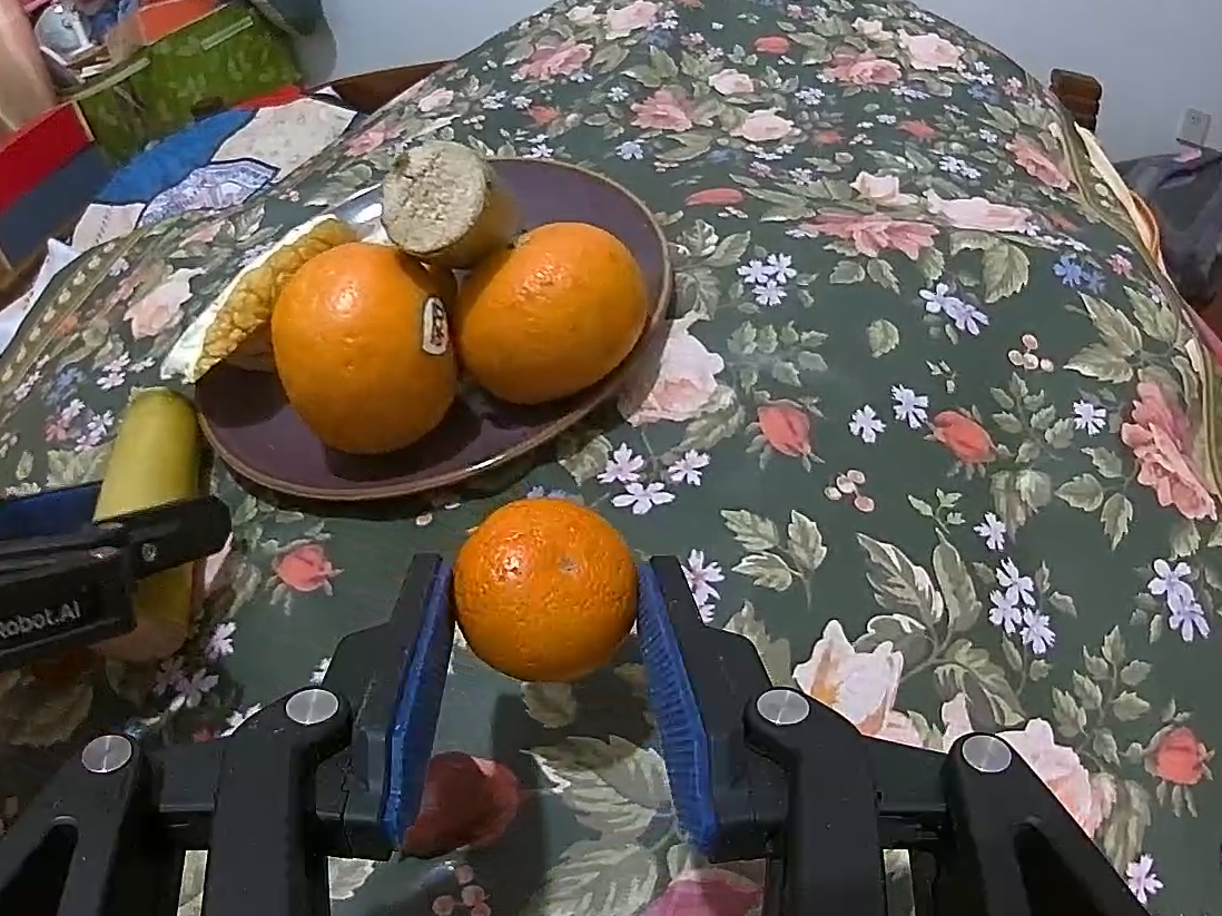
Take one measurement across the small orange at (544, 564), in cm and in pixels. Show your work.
True size: about 3.2 cm
Edges: (544, 498), (544, 680)
Size in the image = 680 - 498 = 182 px
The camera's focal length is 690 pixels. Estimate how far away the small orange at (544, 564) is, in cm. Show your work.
Distance from the camera = focal length * true size / size in the image = 690 * 3.2 / 182 = 12.1 cm
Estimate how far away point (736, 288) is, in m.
0.243
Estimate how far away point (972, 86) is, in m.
0.408
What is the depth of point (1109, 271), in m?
0.218
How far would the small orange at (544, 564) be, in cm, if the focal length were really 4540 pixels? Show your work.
Distance from the camera = focal length * true size / size in the image = 4540 * 3.2 / 182 = 79.8 cm
